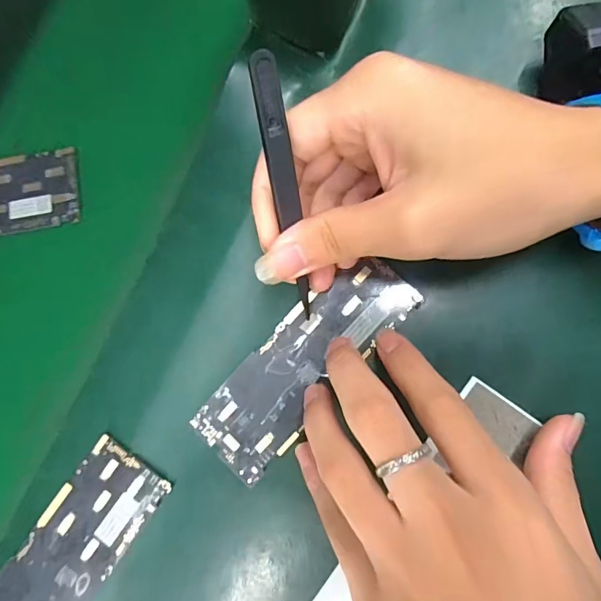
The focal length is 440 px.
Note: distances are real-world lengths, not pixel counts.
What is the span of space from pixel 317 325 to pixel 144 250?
0.331 ft

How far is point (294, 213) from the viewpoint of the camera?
181mm

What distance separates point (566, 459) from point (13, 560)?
0.875ft

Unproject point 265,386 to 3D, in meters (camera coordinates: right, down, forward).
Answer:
(-0.018, 0.043, 0.220)

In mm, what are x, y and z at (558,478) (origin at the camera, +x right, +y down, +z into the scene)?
(105, 73, 180)

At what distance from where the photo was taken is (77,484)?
220 mm

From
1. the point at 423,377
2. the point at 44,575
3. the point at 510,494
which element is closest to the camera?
the point at 510,494

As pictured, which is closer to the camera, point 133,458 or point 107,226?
point 133,458

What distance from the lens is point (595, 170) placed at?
0.152m

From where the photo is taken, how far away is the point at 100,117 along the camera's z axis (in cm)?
24.8

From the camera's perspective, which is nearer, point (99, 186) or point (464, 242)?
point (464, 242)

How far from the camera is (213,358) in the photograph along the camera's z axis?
22.3 cm

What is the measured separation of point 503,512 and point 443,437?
30 millimetres

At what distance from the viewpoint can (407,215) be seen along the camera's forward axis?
157mm

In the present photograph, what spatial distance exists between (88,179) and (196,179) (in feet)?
0.217

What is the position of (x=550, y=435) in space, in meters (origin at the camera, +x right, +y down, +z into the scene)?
(0.107, 0.057, 0.188)

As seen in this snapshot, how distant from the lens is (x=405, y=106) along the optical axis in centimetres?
15.1

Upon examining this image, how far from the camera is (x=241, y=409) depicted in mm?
220

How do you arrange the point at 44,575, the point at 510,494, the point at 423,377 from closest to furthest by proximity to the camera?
the point at 510,494
the point at 423,377
the point at 44,575

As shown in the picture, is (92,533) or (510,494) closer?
(510,494)

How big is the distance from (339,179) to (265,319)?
7.7 centimetres

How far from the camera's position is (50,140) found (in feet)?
0.822

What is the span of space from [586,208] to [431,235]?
2.21 inches
